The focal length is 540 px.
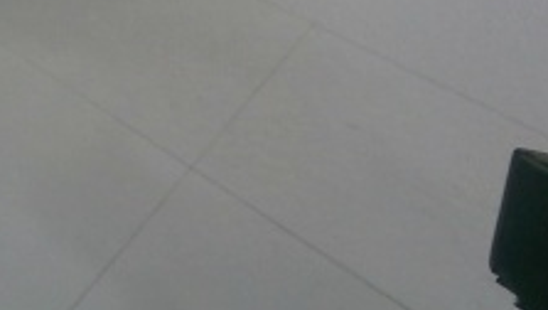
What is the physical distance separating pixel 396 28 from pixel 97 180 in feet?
0.491

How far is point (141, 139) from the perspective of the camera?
0.213 m

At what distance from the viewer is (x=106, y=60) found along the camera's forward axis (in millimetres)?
231

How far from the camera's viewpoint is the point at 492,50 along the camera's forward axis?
0.823ft

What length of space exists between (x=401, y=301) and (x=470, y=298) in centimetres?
2.3

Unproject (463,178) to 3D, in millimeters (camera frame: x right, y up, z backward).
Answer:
(70, -9, -218)

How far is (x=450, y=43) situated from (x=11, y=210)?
200mm

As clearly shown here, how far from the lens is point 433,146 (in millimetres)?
223

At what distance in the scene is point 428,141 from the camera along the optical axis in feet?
0.737

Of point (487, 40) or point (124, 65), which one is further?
point (487, 40)

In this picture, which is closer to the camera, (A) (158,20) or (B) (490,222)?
(B) (490,222)

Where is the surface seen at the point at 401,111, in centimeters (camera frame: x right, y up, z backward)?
(5.1, 1.8, -23.1)

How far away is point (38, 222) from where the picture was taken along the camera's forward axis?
192 millimetres

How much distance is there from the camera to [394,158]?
21.9 centimetres

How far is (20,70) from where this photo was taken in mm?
225

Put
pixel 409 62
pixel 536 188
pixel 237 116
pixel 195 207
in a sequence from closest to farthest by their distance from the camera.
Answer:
1. pixel 536 188
2. pixel 195 207
3. pixel 237 116
4. pixel 409 62

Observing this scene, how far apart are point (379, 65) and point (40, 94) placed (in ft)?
0.486

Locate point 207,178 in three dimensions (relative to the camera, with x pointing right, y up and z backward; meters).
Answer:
(-0.026, -0.009, -0.207)

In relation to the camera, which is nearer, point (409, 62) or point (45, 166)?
point (45, 166)

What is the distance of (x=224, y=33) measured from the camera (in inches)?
9.60

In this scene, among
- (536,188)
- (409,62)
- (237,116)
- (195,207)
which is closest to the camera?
(536,188)

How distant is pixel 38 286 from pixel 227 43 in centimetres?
13.1

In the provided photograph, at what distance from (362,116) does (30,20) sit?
6.27 inches
